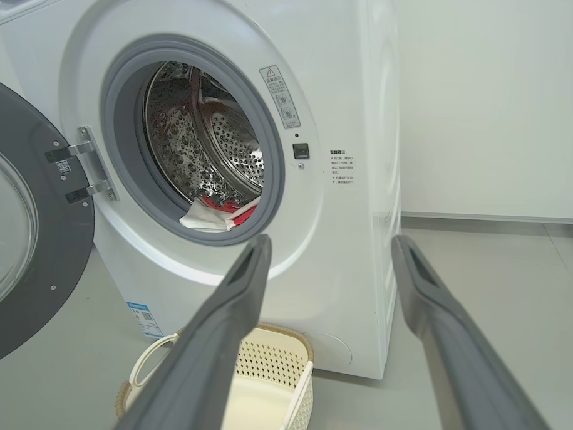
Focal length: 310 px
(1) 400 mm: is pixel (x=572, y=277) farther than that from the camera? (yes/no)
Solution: yes
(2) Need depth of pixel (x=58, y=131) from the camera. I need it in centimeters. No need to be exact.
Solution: 56 cm
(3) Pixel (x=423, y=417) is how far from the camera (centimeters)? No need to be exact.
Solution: 51 cm
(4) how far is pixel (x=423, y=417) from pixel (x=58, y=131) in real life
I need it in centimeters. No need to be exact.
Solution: 80 cm
